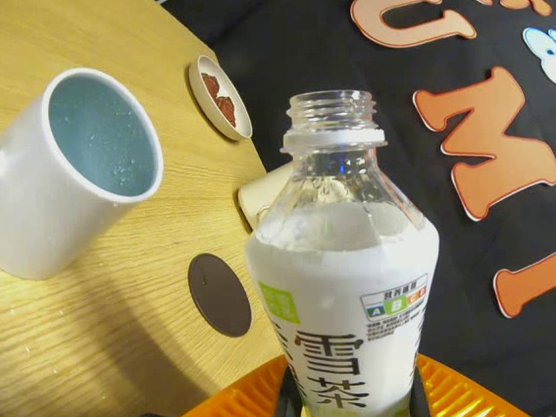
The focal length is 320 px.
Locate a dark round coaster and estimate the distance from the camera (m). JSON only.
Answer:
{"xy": [219, 294], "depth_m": 0.295}

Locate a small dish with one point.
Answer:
(220,98)

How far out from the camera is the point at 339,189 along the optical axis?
0.086 m

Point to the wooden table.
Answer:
[94, 367]

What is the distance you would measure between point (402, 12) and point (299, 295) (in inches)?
35.14

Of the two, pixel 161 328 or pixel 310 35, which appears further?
pixel 310 35

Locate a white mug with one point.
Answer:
(50, 171)

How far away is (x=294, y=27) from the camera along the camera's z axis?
0.708m

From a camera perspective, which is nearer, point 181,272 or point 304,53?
point 181,272

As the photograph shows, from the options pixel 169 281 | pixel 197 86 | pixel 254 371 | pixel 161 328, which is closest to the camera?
pixel 254 371

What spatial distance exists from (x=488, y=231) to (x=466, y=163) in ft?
0.599

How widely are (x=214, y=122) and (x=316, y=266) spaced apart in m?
0.495

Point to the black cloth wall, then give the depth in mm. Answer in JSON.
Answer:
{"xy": [506, 249], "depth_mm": 584}

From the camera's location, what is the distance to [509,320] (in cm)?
58.0

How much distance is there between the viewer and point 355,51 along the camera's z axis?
26.45 inches

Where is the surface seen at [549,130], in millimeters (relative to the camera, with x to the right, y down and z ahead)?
(648, -238, 562)

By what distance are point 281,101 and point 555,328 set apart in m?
0.968

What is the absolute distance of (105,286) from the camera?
0.187 m

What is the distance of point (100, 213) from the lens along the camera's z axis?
0.363 feet

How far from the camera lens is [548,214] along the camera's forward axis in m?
0.560

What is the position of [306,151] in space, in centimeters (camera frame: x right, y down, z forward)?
(0.7, -1.8, 8.9)

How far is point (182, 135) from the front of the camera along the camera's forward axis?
43.1 cm
